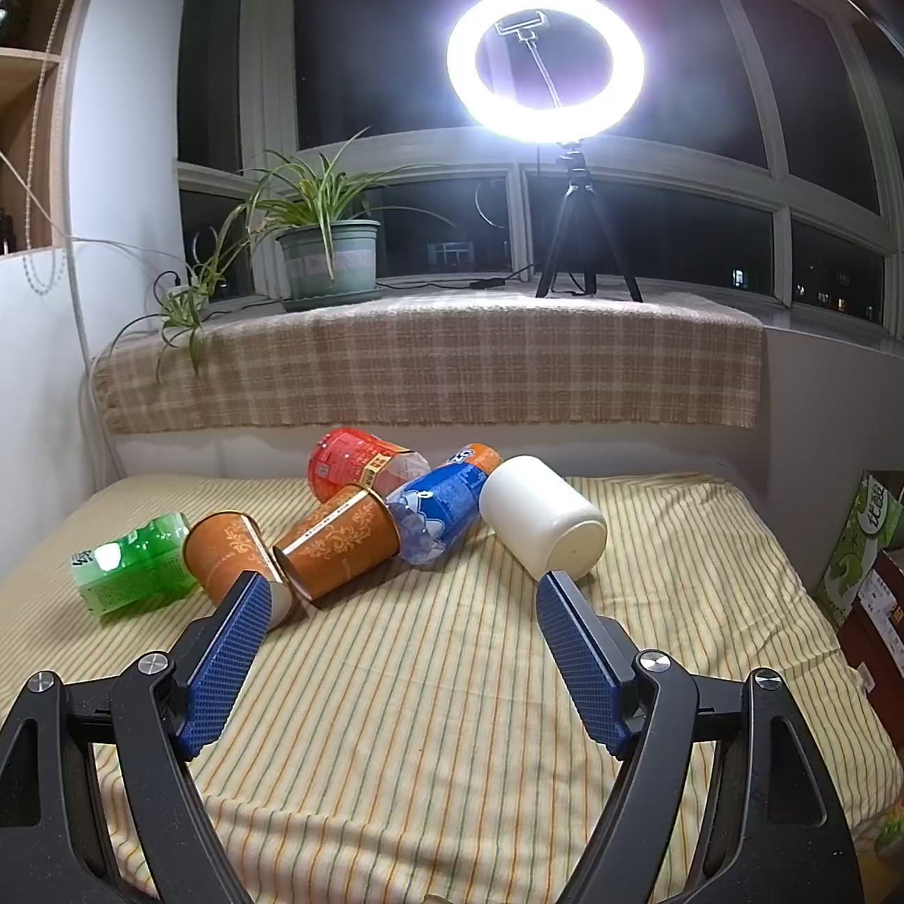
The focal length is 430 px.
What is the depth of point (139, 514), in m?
0.462
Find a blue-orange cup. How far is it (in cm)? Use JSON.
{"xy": [437, 510], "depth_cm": 33.1}
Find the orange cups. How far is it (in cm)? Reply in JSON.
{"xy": [224, 552], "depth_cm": 28.6}
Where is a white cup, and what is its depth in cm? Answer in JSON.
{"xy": [542, 519], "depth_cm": 29.1}
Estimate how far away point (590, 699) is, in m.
0.072
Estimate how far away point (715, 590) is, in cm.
26.2
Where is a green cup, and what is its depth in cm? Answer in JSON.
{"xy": [134, 573], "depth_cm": 29.3}
